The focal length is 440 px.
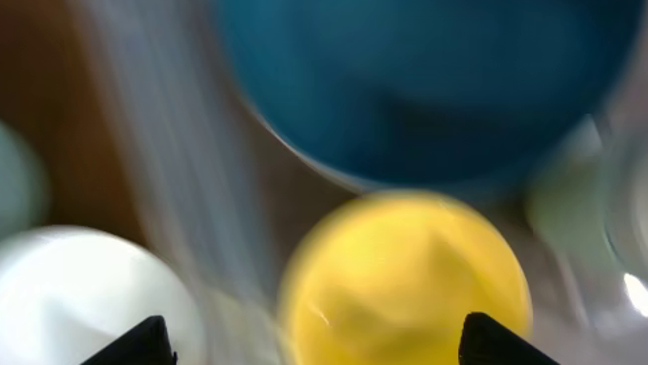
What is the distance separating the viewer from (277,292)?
10.09 inches

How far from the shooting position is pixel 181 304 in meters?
0.251

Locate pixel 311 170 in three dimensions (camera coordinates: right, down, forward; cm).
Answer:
(-0.7, -0.7, 25.6)

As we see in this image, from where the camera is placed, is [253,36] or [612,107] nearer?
[253,36]

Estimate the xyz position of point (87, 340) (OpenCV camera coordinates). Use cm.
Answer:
(-13.7, 9.1, 24.8)

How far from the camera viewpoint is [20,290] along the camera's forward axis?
0.240 meters

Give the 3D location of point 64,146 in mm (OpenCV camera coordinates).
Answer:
(-149, -21, 246)

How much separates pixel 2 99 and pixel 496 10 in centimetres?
27.8

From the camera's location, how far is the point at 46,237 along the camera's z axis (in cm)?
24.1

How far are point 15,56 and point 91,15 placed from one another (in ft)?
0.161

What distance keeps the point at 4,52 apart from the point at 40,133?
0.049 meters

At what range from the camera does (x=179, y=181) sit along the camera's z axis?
0.824 feet

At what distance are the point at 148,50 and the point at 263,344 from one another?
0.184 metres

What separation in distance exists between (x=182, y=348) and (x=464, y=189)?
0.183m

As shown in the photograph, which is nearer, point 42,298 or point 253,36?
point 253,36

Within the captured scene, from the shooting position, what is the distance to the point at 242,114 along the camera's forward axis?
0.253 meters

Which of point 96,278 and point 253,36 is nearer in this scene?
point 253,36

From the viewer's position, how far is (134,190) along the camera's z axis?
249mm

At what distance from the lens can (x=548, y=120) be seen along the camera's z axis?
7.93 inches

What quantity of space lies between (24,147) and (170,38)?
0.104 metres

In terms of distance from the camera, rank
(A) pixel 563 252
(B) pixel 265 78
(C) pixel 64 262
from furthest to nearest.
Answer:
(A) pixel 563 252
(C) pixel 64 262
(B) pixel 265 78

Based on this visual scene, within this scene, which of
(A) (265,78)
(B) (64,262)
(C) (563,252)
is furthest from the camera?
(C) (563,252)

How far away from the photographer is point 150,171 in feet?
0.819
